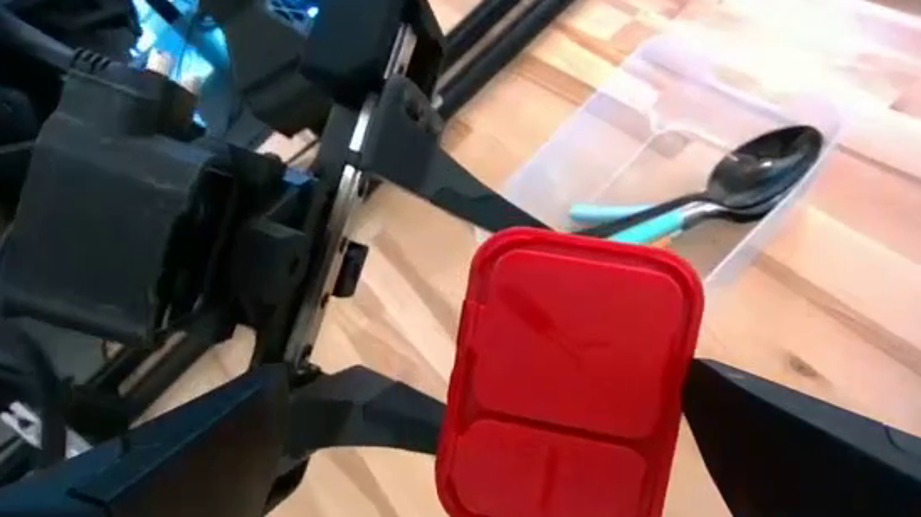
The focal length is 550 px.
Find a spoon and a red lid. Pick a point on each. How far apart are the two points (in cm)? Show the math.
Spoon: at (762, 168), depth: about 34.1 cm
Red lid: at (582, 309), depth: about 10.8 cm
Difference in the image plane: about 19.1 cm
Depth difference = 34.1 - 10.8 = 23.3 cm
Total distance = sqrt(difference in the image plane^2 + depth difference^2) = sqrt(19.1^2 + 23.3^2) = 30.1 cm
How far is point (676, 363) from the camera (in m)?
0.106
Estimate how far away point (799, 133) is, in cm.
33.3
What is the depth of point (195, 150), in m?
0.127
